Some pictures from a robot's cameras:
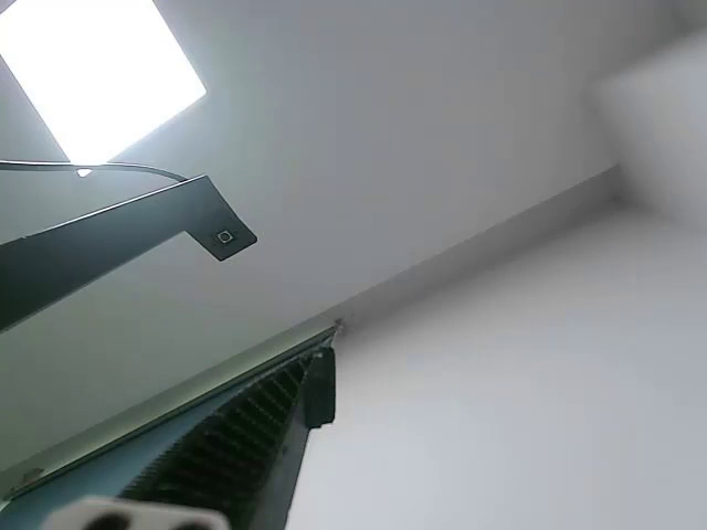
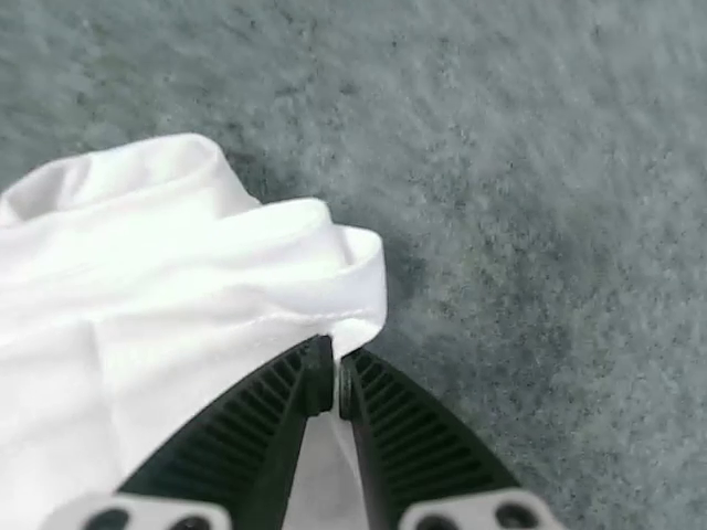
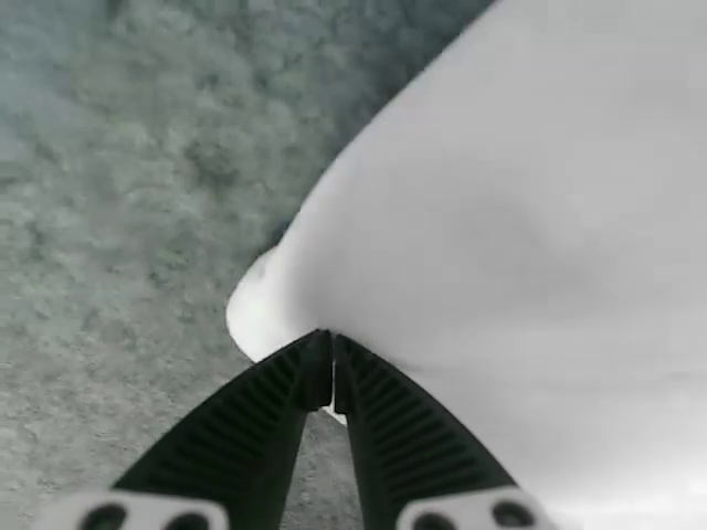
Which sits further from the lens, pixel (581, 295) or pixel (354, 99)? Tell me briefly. Farther: pixel (581, 295)
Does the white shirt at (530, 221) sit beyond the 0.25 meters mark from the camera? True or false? false
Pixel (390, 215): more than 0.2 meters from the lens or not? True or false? false
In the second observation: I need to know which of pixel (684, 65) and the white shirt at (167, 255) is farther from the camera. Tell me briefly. Pixel (684, 65).
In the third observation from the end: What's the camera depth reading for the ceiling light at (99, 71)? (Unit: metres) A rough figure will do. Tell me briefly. 1.10 meters.
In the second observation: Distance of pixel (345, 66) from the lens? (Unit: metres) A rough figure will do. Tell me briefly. Roughly 0.14 meters.
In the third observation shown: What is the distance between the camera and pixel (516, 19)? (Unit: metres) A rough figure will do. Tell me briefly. Roughly 0.08 meters from the viewpoint.
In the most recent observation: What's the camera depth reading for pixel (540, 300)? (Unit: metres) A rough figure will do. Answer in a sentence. The camera is 0.12 meters from pixel (540, 300).
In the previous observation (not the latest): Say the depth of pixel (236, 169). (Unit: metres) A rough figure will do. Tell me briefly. Roughly 0.13 meters.
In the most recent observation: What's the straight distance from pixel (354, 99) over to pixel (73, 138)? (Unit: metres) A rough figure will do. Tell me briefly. Approximately 0.06 meters.
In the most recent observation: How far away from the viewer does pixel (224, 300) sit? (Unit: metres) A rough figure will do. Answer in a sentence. It's roughly 0.14 meters from the lens.
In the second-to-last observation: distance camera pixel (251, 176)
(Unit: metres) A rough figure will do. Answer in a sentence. It's about 0.14 meters away.
